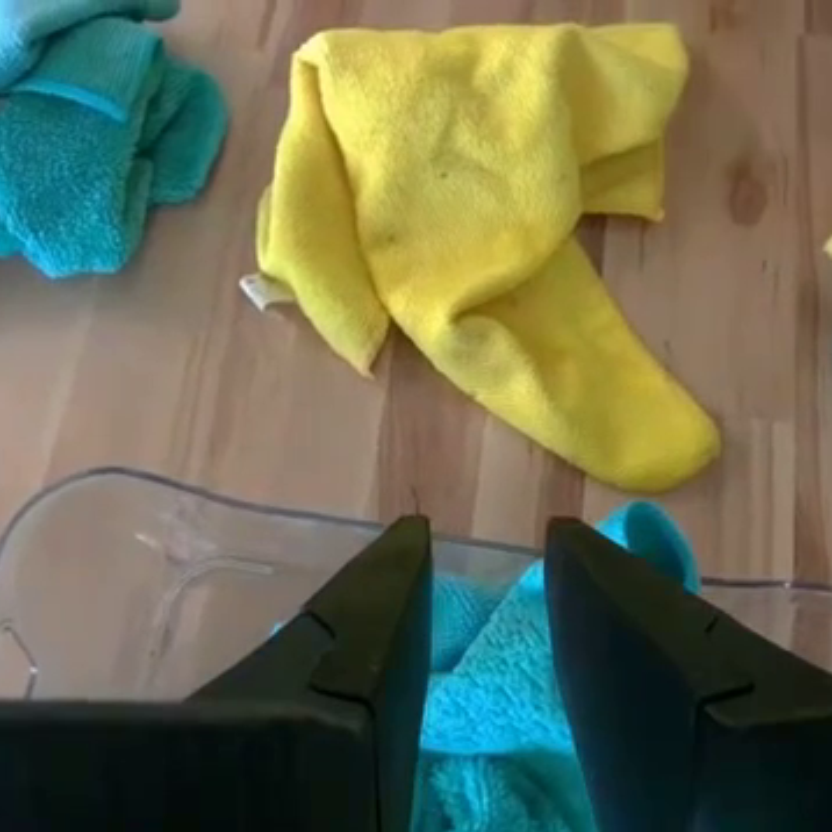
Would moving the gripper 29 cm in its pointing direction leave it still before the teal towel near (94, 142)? no
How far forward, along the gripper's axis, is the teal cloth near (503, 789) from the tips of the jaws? I'd say 3.9 in.
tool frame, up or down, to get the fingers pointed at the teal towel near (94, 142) You'd move up.
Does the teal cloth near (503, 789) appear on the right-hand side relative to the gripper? yes
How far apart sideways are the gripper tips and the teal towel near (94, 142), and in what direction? Just about 5.7 in to the left.
